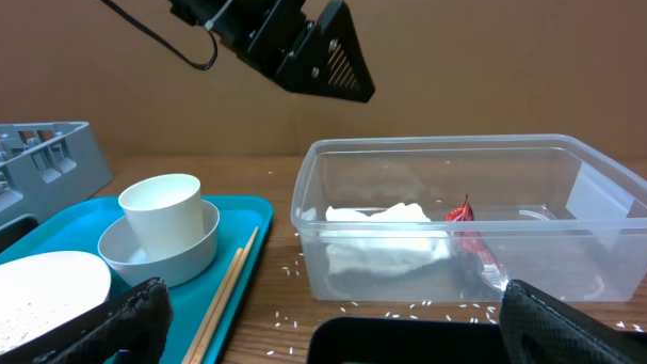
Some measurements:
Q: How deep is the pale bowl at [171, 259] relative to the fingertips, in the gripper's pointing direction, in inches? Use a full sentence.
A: Measured along the approach axis, the fingertips are short of the pale bowl at [171, 259] by 7.5 in.
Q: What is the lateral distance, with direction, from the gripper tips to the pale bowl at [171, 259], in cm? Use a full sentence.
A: The side-to-side move that centers the gripper on the pale bowl at [171, 259] is 15.5 cm to the left.
